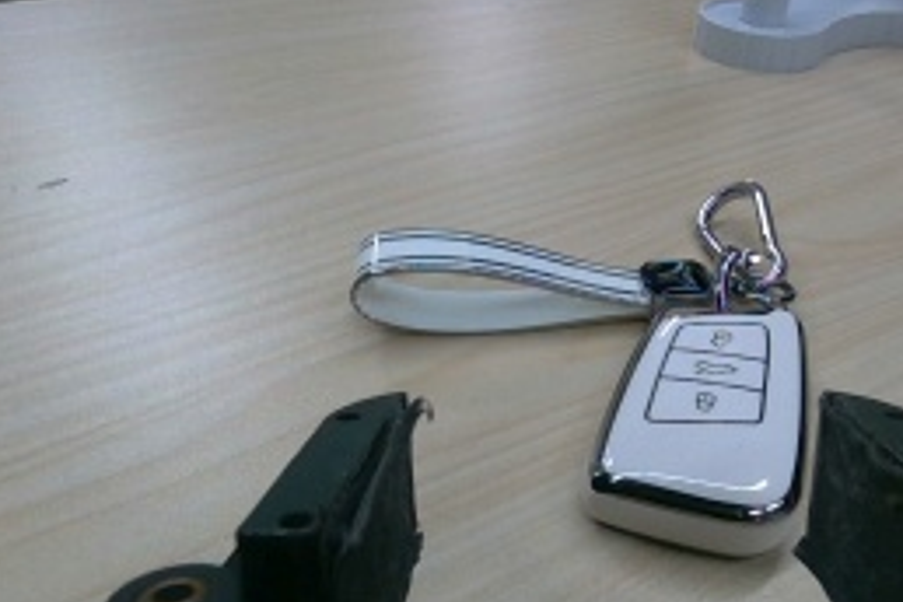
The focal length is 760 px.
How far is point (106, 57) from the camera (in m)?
0.311
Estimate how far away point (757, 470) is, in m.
0.141
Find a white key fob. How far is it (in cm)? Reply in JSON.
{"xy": [698, 456], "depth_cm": 14.3}
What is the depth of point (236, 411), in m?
0.170
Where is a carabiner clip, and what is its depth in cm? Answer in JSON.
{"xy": [750, 267], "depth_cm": 20.4}
